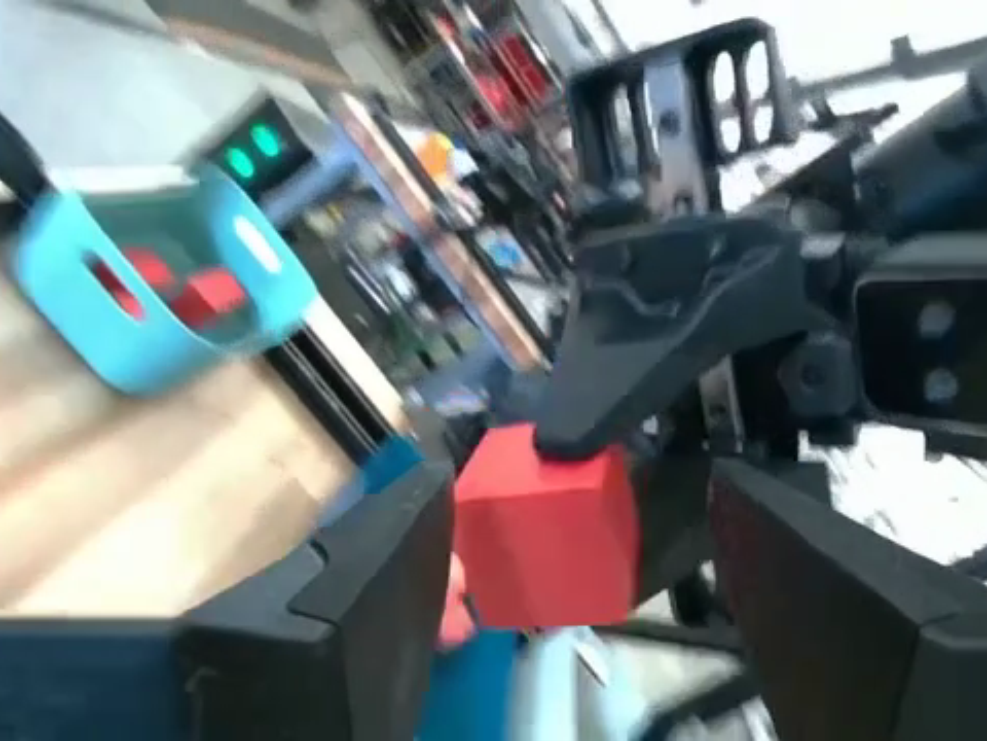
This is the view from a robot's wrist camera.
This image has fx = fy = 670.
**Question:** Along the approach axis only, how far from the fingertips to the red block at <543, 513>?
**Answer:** Approx. 0.6 inches.

